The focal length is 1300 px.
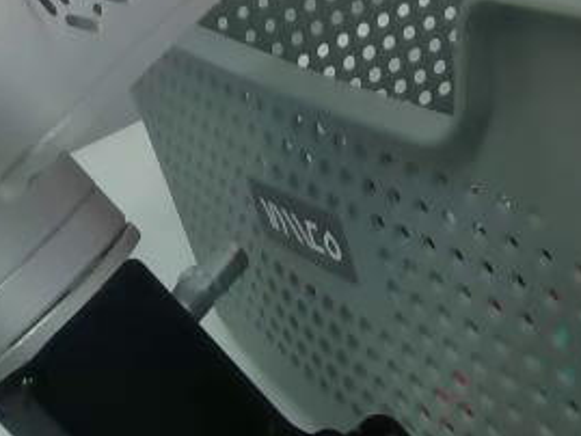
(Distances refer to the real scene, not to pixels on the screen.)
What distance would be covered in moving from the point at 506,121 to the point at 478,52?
0.052ft

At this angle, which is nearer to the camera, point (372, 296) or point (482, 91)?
point (482, 91)

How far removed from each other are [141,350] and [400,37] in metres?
0.35

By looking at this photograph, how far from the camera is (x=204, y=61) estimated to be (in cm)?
36.0

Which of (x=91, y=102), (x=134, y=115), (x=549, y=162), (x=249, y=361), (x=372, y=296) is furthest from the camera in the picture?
(x=134, y=115)

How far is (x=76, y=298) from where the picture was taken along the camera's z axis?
24.6cm

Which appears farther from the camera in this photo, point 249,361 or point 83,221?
point 249,361

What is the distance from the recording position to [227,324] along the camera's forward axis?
0.52m

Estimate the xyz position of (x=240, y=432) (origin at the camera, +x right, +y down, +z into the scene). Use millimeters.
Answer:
(-10, 43, 260)

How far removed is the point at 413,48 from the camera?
0.58 meters

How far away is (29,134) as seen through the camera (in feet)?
0.72

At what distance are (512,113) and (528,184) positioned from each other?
17mm

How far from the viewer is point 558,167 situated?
10.06 inches

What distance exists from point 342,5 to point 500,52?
318 mm

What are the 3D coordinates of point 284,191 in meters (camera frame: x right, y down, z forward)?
(-0.002, -0.008, 0.369)

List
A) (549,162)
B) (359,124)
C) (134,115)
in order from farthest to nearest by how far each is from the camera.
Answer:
(134,115) > (359,124) > (549,162)

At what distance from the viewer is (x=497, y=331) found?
304 millimetres

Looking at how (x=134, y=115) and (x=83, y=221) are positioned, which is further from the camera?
(x=134, y=115)

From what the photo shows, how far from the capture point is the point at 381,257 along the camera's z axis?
335 millimetres

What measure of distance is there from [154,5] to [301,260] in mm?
165

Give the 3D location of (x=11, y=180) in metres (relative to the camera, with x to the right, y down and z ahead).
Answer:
(-0.048, -0.007, 0.224)

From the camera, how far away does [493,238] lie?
28.6 cm
